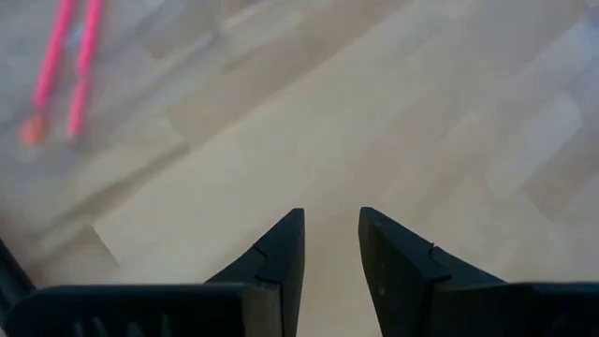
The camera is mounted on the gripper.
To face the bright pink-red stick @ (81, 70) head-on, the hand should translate nine inches to the left and two inches up.
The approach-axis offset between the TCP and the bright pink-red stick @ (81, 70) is eight inches.
